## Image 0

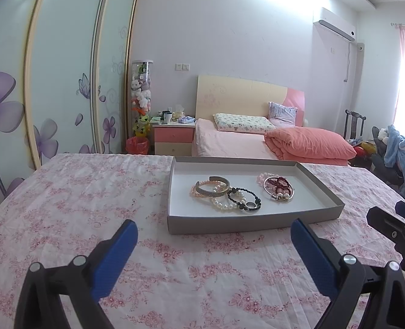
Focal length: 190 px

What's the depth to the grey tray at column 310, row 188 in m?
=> 0.39 m
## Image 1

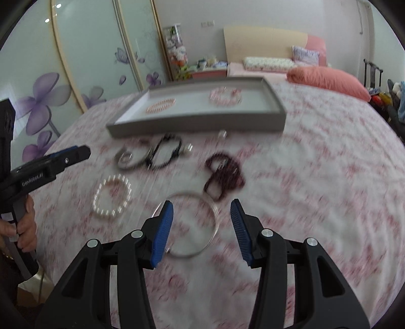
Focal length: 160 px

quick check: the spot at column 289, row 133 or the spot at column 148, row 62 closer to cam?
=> the spot at column 289, row 133
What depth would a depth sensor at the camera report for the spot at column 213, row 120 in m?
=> 0.22 m
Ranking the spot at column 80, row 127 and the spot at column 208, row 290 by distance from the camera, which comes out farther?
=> the spot at column 80, row 127
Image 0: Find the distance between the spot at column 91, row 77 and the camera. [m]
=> 1.19 m
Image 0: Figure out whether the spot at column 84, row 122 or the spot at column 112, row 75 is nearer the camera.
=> the spot at column 84, row 122
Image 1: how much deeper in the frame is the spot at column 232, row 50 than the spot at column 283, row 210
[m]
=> 1.51 m
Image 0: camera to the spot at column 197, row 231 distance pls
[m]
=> 0.25 m
